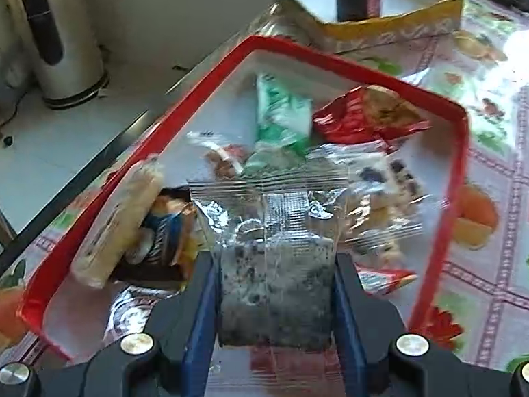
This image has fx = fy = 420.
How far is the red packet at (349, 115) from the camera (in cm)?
30.1
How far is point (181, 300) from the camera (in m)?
0.093
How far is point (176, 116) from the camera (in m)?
0.302
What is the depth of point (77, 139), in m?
1.699
